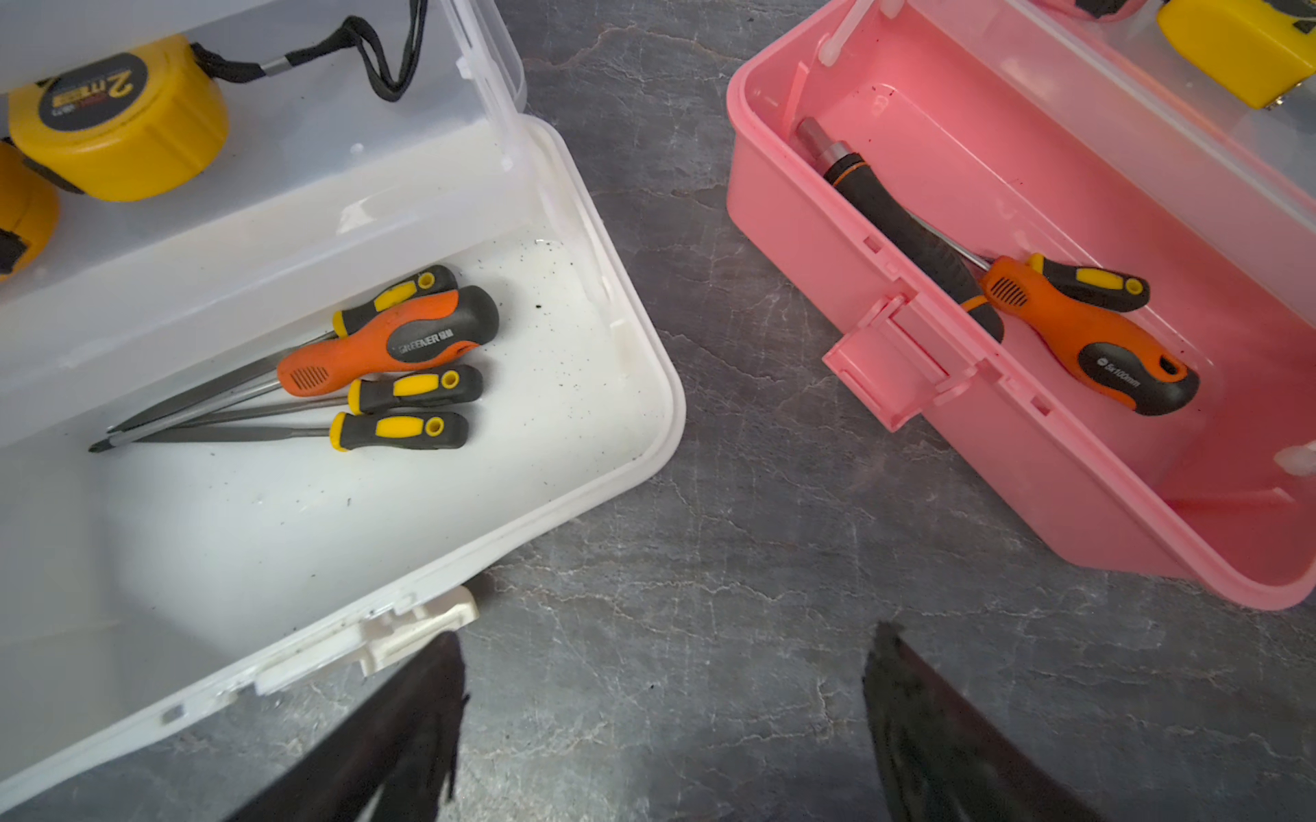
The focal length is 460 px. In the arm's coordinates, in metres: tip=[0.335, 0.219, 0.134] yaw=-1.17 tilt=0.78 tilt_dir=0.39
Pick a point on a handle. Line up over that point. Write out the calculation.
Handle: pixel (436, 327)
Going straight down, the gripper lands at: (658, 608)
Offset right in the picture ≈ -0.104 m
Offset up in the picture ≈ 0.114 m
Picture right, in the arm's axes = (cos(yaw), sin(yaw)) = (cos(-1.17), sin(-1.17)) = (0.390, -0.921)
Picture up, in the arm's axes = (-sin(yaw), cos(yaw)) = (0.921, 0.390)
Move = offset right · picture right + offset up · picture up = -0.104 · (0.390, -0.921) + 0.114 · (0.921, 0.390) = (0.064, 0.140) m
New position = tip + move = (0.335, 0.219) + (0.064, 0.140) = (0.399, 0.359) m
Length of the move = √(0.064² + 0.140²) = 0.154 m
Lined up before moving (within 0.02 m)? 0.154 ≥ 0.02, so no
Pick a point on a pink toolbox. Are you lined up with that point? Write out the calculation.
Pink toolbox: pixel (1140, 494)
Going straight down, the gripper lands at: (658, 608)
Offset right in the picture ≈ 0.164 m
Offset up in the picture ≈ 0.040 m
Picture right, in the arm's axes = (cos(yaw), sin(yaw)) = (cos(-1.17), sin(-1.17)) = (0.390, -0.921)
Picture up, in the arm's axes = (-sin(yaw), cos(yaw)) = (0.921, 0.390)
Move = offset right · picture right + offset up · picture up = 0.164 · (0.390, -0.921) + 0.040 · (0.921, 0.390) = (0.101, -0.135) m
New position = tip + move = (0.335, 0.219) + (0.101, -0.135) = (0.436, 0.084) m
Length of the move = √(0.101² + (-0.135)²) = 0.169 m
Lined up (within 0.02 m)? 0.169 ≥ 0.02, so no
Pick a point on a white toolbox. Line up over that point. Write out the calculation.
White toolbox: pixel (203, 572)
Going straight down, the gripper lands at: (658, 608)
Offset right in the picture ≈ -0.210 m
Offset up in the picture ≈ 0.013 m
Picture right, in the arm's axes = (cos(yaw), sin(yaw)) = (cos(-1.17), sin(-1.17)) = (0.390, -0.921)
Picture up, in the arm's axes = (-sin(yaw), cos(yaw)) = (0.921, 0.390)
Move = offset right · picture right + offset up · picture up = -0.210 · (0.390, -0.921) + 0.013 · (0.921, 0.390) = (-0.070, 0.198) m
New position = tip + move = (0.335, 0.219) + (-0.070, 0.198) = (0.265, 0.417) m
Length of the move = √((-0.070)² + 0.198²) = 0.210 m
Lined up before moving (within 0.02 m)? 0.210 ≥ 0.02, so no
